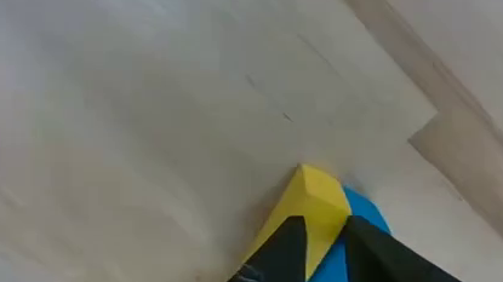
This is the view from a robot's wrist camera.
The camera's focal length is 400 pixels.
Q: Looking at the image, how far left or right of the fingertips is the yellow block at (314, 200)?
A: left by 0.2 inches
